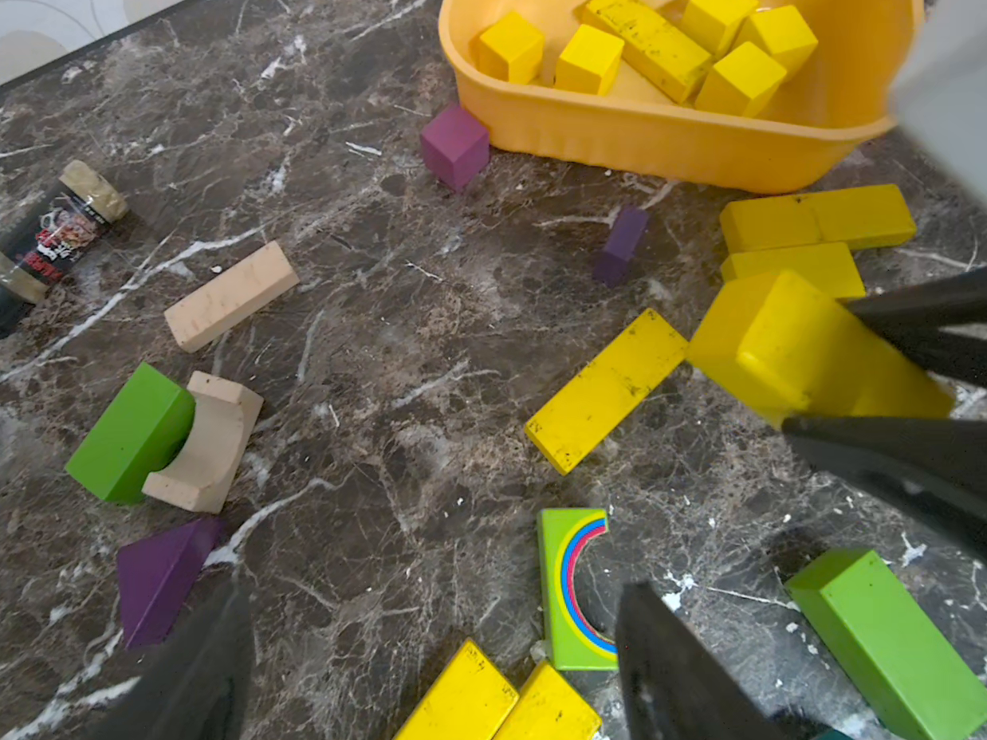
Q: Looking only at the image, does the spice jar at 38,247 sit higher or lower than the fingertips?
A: Higher.
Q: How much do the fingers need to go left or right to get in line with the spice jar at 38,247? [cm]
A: Left by 22.9cm.
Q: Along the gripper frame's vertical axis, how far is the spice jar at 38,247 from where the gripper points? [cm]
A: Down by 2.4cm.
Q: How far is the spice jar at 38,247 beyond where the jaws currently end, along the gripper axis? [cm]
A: 23.0cm.
